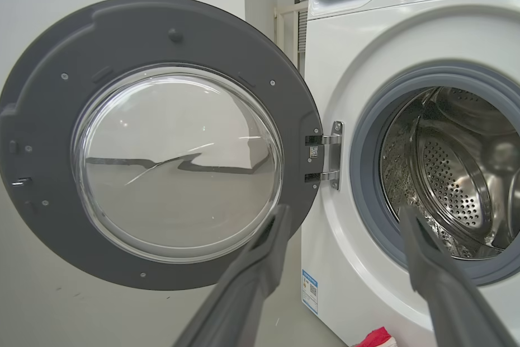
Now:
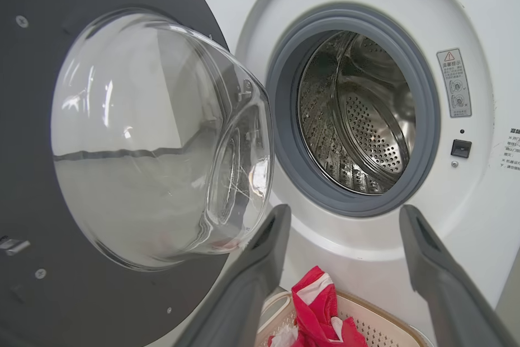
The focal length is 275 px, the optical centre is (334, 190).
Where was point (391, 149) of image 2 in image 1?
[470, 201]
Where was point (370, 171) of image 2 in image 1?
[443, 221]
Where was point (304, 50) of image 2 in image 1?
[401, 100]
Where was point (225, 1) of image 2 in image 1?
[329, 49]
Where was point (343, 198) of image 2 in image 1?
hidden
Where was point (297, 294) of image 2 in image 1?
out of view
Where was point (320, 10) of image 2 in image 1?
[429, 66]
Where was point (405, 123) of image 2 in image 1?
[490, 177]
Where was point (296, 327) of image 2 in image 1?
out of view
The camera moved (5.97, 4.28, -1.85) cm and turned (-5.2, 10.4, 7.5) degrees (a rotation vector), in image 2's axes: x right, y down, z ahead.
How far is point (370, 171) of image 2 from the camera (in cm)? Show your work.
In image 1: (443, 221)
Lens distortion: small
With the camera's turn undone = (443, 221) rotated by (5.2, -10.4, -7.5) degrees = (390, 184)
Shift in x = 390 - 370 = 20 px
Pixels from centre = 390 - 334 = 56 px
Depth = (focal length * move right - pixels from centre * move ahead) / shift = (275 * 5.97 - 56 * (-1.85)) / 20 = (1641.75 - (-103.6)) / 20 = 1745.35 / 20 = 87.3 cm
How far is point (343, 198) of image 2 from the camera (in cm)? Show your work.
In image 1: hidden, so can't triangulate
Estimated depth ≈ 53.4 cm
